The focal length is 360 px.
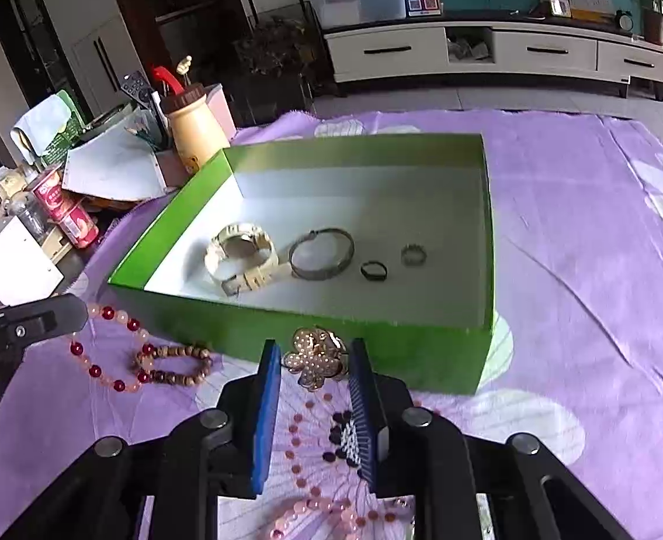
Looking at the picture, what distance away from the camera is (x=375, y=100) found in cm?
167.2

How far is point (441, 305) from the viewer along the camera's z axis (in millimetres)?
254

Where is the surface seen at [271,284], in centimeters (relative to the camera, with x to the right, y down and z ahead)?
(-5.2, 1.2, 30.7)

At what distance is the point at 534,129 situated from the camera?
0.41 meters

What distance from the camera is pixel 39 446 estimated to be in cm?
22.3

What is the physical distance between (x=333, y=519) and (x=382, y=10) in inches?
73.74

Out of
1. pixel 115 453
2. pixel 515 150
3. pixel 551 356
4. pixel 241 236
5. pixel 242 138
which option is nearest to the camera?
pixel 115 453

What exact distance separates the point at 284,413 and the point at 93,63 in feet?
10.16

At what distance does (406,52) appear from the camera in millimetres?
1508

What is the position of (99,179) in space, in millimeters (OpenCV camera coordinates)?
(-319, -122, 409)

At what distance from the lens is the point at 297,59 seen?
171.3cm

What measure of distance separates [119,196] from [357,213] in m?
0.30

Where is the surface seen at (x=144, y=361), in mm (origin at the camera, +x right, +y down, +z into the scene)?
(-157, 79, 269)

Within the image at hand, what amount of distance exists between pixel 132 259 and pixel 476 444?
11.19 inches

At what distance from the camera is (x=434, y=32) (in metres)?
1.39

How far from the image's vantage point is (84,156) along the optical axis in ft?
1.47

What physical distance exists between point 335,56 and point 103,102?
2.07 meters

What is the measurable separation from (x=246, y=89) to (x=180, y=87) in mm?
1445

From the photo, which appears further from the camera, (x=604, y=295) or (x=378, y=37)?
(x=378, y=37)

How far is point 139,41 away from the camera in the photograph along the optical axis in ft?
6.31

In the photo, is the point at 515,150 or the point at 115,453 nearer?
the point at 115,453

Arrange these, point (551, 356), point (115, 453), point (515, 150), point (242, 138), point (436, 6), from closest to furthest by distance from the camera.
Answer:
point (115, 453) < point (551, 356) < point (515, 150) < point (242, 138) < point (436, 6)

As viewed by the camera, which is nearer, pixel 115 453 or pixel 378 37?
pixel 115 453
